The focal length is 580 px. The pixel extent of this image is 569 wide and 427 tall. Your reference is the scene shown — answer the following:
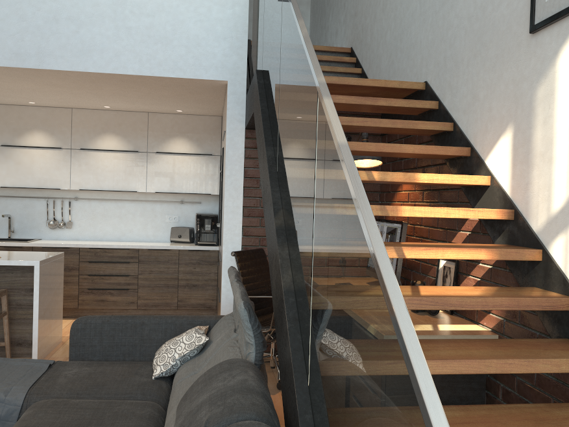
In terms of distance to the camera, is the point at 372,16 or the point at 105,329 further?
the point at 372,16

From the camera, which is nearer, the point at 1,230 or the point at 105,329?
the point at 105,329

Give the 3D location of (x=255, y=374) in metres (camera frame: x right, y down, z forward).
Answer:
(-0.11, 0.60, 2.16)

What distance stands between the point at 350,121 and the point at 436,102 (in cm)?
71

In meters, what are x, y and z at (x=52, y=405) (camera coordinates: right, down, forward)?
(-1.07, 0.89, 2.67)

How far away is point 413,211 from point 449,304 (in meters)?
0.61

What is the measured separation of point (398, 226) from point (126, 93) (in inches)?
121

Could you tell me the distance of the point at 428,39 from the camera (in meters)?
4.01

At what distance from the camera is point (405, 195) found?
4.40 m

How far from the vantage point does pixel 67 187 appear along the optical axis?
22.1 ft

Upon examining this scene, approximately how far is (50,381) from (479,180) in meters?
2.48

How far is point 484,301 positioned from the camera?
2.24 meters

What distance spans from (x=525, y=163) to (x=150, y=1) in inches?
134

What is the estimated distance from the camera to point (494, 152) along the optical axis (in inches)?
119

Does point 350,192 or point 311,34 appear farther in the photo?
point 311,34

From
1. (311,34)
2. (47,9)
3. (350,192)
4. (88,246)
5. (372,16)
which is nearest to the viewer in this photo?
(350,192)

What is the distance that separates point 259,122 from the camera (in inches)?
136

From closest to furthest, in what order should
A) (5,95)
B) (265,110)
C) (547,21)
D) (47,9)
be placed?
(547,21)
(265,110)
(47,9)
(5,95)

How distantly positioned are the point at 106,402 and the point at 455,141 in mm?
2429

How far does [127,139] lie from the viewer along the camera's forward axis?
6800 mm

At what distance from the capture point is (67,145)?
6.71 metres

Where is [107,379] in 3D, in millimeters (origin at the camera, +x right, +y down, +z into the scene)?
(-947, 890, 3095)

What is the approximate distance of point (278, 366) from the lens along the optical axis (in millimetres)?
4345
